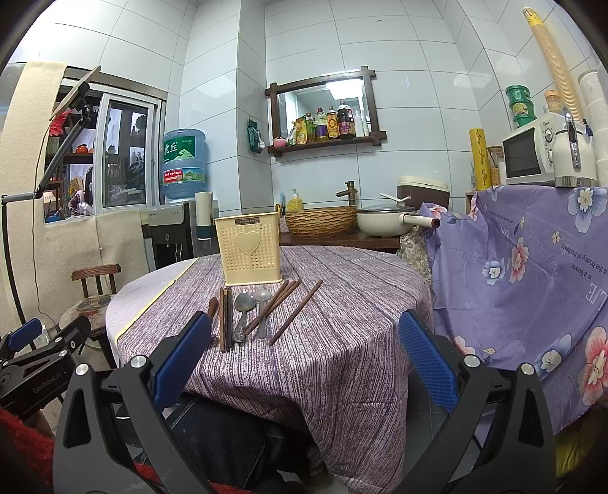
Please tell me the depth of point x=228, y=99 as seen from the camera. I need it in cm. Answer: Looks like 110.8 cm.
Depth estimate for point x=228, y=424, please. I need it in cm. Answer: Approximately 21.0 cm.
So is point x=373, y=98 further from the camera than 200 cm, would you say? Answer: No
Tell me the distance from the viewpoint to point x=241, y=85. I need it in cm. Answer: Somewhere near 112.1 cm.
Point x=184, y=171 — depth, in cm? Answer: Its depth is about 103.4 cm.
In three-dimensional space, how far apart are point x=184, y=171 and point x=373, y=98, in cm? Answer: Approximately 117.7 cm.
